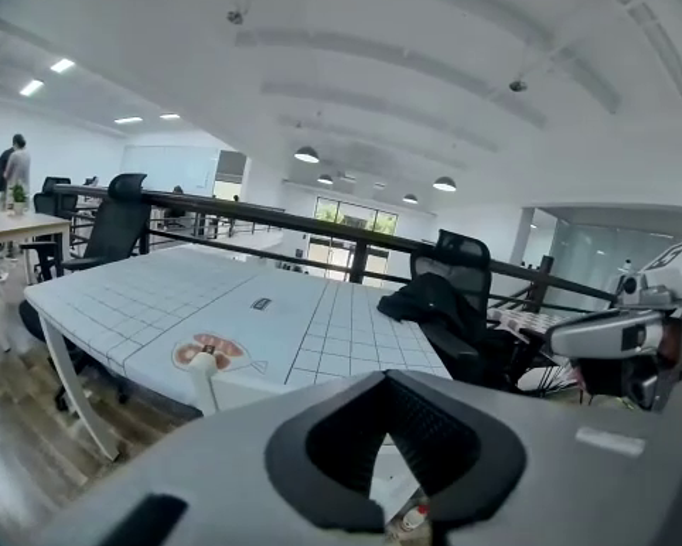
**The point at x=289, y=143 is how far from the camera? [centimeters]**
510.7

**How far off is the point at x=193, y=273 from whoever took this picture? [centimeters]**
78.9

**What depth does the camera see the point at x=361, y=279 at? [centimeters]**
120.0

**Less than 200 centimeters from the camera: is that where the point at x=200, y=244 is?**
yep

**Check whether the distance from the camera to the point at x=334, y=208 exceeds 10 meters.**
nope

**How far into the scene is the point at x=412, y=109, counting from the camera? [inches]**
133.0

